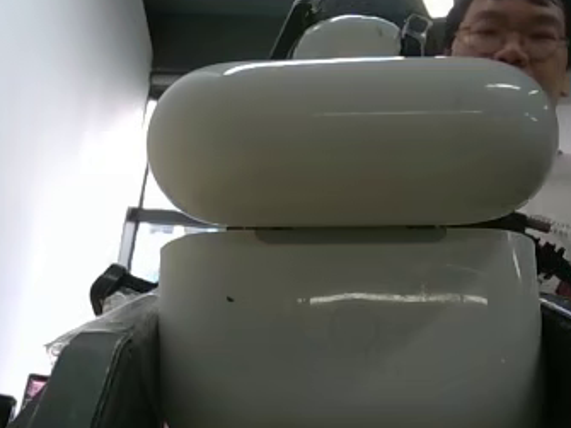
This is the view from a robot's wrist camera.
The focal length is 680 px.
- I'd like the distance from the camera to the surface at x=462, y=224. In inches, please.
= 3.6
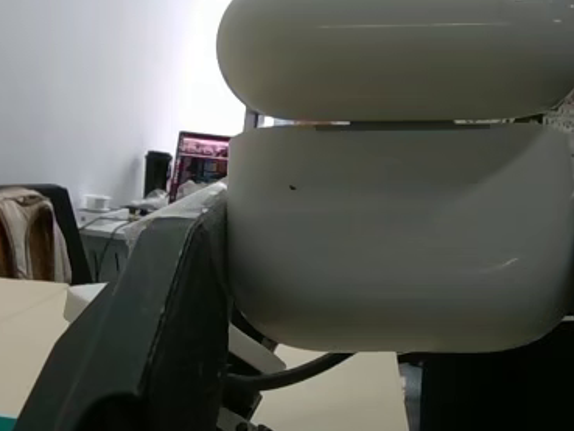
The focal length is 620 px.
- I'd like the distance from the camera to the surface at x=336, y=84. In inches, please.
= 3.2
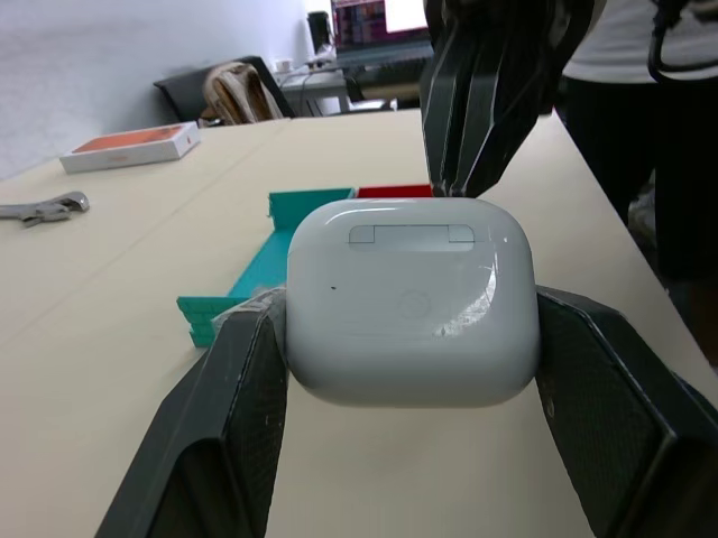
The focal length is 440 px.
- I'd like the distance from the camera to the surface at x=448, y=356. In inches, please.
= 3.2
